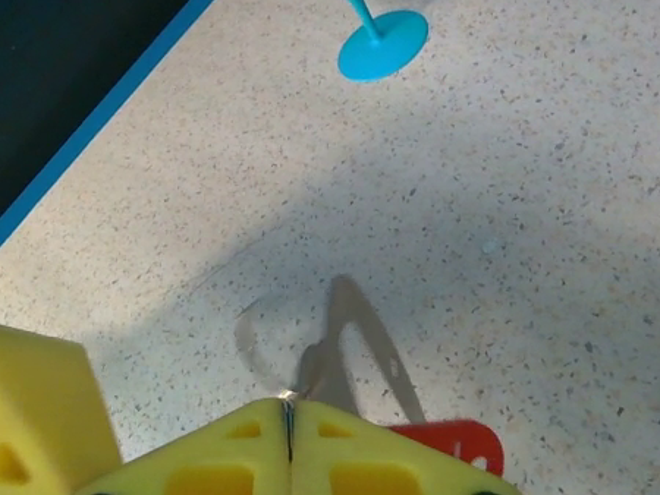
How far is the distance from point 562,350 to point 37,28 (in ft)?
1.97

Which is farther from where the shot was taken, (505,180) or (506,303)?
(505,180)

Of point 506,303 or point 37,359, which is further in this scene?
point 506,303

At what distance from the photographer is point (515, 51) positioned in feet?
1.24

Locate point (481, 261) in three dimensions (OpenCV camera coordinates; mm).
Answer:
(80, 7, 311)

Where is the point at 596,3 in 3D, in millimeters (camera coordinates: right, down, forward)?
(168, -155, 368)

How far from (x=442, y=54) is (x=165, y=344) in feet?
0.92

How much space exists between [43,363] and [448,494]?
64 millimetres

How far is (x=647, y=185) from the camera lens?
292 mm

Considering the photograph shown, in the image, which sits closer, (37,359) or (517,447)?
(37,359)

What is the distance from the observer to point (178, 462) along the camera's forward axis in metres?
0.07

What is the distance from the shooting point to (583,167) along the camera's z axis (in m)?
0.31

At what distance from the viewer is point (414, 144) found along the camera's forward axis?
0.38 m

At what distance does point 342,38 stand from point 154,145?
20.1 centimetres

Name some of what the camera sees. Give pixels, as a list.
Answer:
- keys (453, 441)

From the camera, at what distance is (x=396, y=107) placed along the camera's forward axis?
0.40 metres

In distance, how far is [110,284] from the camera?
17.66 inches

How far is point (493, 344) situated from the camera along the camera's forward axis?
28.5cm
